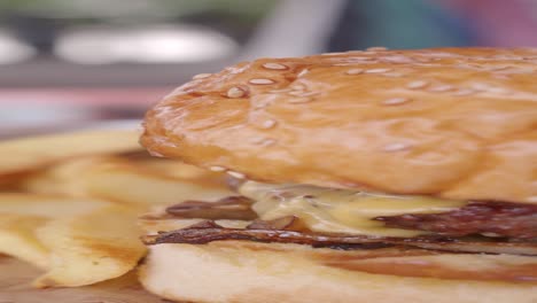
For my lab report, what is the width of the french fry near (91, 247)? Report lengths in cm. Return JSON.
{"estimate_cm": 1.2}
camera to the french fry near (91, 247) distance pls
Report lengths in cm. Return JSON.
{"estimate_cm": 20.3}
